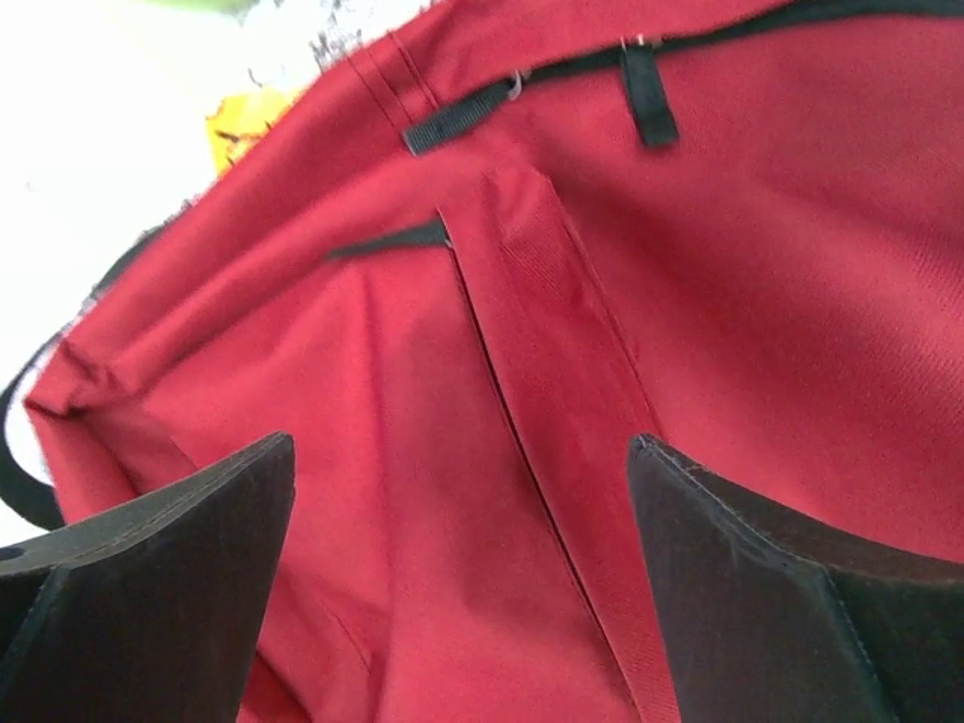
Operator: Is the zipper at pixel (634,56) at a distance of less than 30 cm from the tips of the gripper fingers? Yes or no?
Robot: Yes
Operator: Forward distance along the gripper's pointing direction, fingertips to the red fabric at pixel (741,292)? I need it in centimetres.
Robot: 6.2 cm
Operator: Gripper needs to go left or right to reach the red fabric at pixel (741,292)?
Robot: Right
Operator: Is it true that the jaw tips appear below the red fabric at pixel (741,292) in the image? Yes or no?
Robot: Yes
